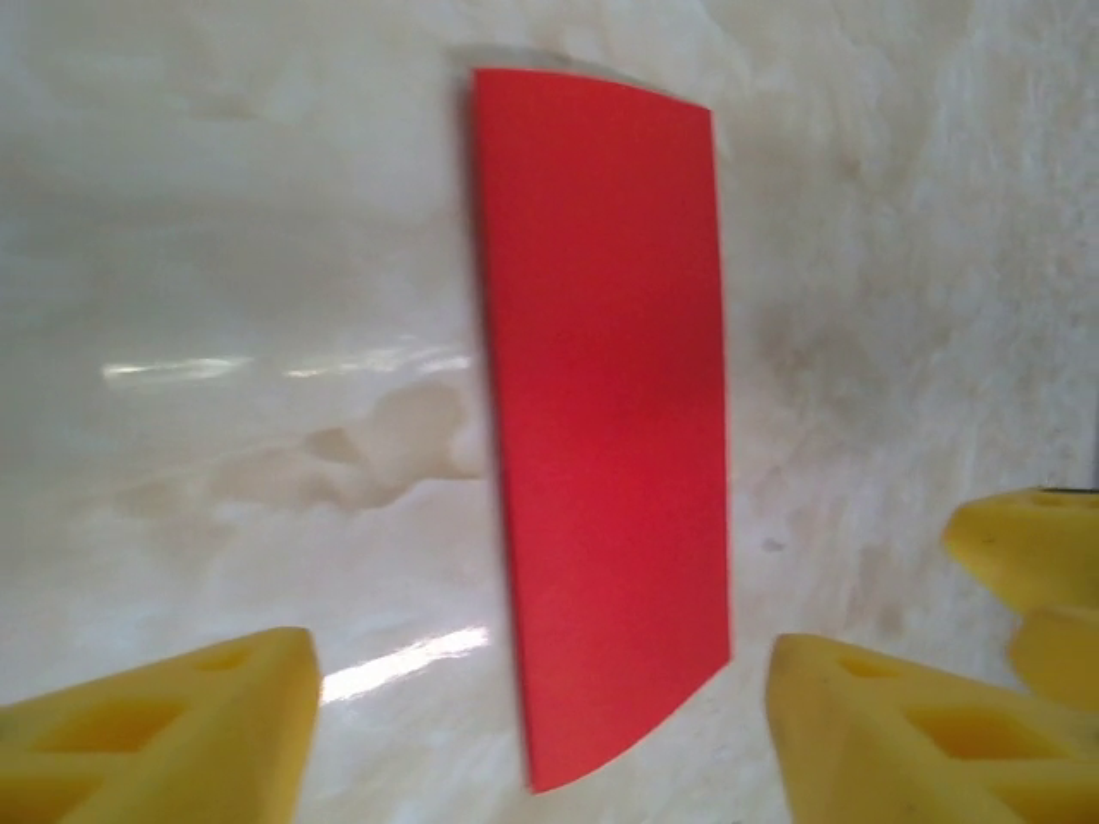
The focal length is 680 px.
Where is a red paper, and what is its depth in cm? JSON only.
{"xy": [593, 167], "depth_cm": 18.4}
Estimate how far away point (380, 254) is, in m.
0.15
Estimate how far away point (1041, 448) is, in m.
0.44
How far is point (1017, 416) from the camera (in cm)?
40.9
